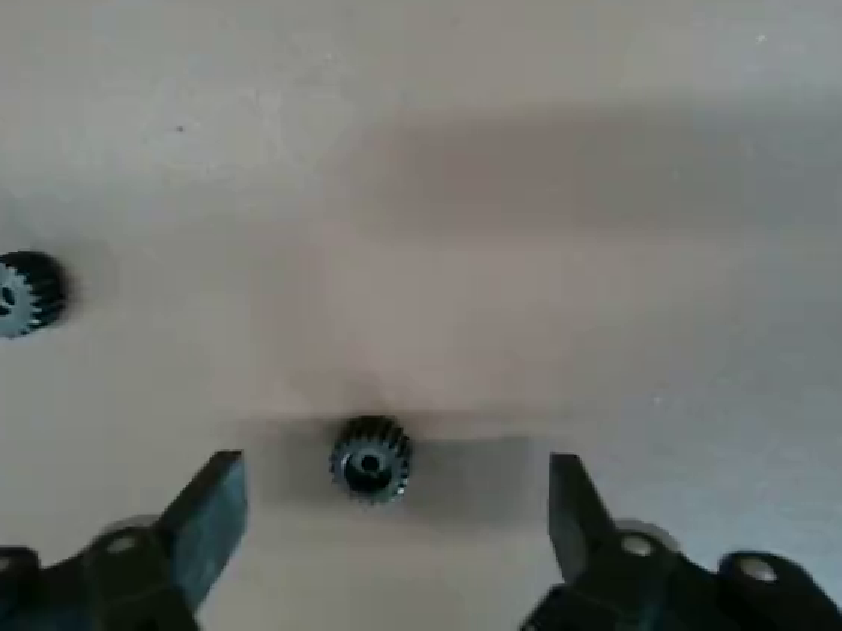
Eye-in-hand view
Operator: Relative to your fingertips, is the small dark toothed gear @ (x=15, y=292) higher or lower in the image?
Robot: higher
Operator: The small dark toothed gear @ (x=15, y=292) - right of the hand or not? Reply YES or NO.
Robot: NO
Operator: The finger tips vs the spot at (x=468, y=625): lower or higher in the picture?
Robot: higher
